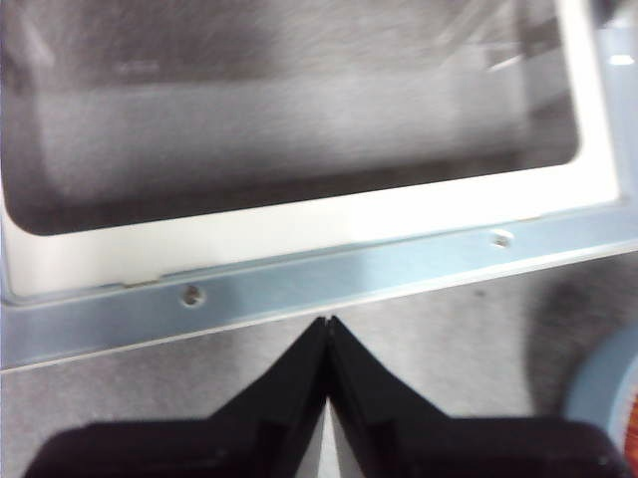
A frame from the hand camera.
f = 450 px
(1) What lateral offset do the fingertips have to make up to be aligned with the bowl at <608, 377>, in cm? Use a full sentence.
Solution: The off-center distance of the bowl at <608, 377> from the gripper centerline is 12.0 cm to the right.
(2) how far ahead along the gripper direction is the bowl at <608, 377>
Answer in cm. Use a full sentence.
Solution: The bowl at <608, 377> lies ahead of the gripper tips, along the gripper axis, by 5.7 cm.
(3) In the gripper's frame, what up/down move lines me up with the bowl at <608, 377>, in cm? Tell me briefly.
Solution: Shift 5.3 cm down.
